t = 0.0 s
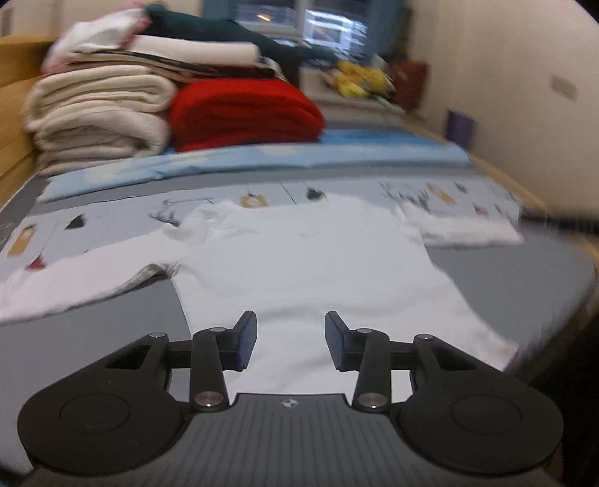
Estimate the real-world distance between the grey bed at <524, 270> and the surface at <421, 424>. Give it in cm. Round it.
73
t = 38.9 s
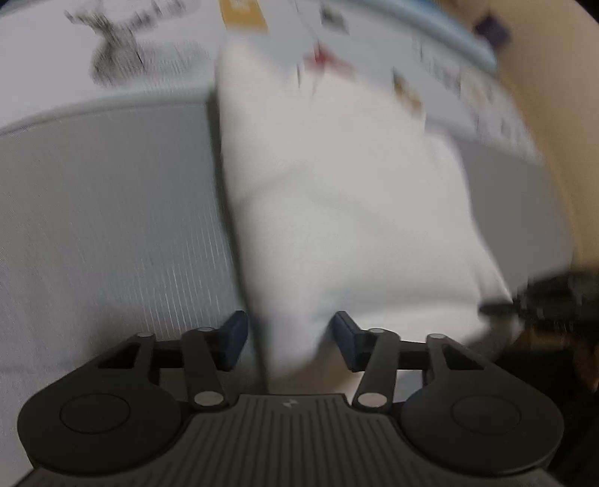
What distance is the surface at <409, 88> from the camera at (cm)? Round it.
37
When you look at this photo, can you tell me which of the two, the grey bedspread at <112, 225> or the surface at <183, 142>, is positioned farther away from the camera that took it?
surface at <183, 142>
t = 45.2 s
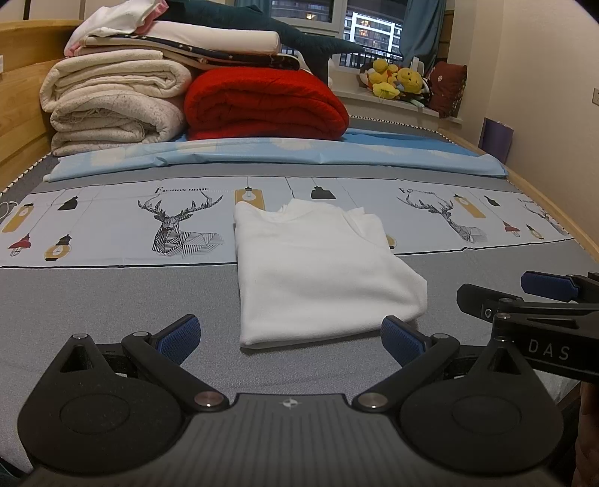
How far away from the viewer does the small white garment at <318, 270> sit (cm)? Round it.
35
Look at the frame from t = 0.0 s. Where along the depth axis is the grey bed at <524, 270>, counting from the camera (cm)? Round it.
52
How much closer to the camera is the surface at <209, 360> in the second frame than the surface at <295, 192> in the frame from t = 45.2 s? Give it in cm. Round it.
55
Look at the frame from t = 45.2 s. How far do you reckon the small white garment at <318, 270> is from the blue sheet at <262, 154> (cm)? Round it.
53
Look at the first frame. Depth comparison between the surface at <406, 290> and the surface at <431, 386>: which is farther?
surface at <406, 290>
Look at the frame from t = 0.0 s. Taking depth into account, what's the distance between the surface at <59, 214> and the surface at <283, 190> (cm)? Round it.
63
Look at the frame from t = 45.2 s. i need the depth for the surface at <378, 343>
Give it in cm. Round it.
33
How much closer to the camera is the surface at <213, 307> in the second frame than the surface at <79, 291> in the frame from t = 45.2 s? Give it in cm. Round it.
16
